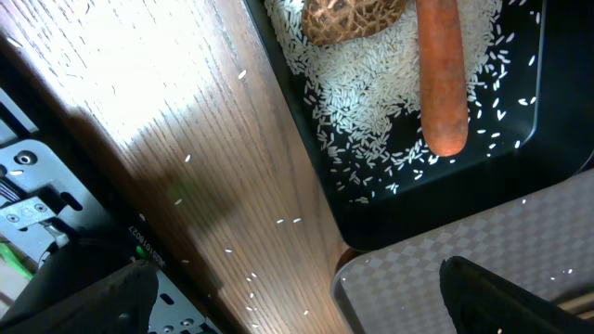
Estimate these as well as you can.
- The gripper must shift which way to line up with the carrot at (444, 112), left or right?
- right
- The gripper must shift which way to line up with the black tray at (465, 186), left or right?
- right
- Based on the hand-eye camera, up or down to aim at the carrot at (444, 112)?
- up
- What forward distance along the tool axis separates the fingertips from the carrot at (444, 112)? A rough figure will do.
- approximately 0.11 m
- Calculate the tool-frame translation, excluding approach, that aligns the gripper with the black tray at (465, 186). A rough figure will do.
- right: 0.14 m, down: 0.05 m
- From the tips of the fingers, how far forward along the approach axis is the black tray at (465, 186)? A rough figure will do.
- approximately 0.14 m
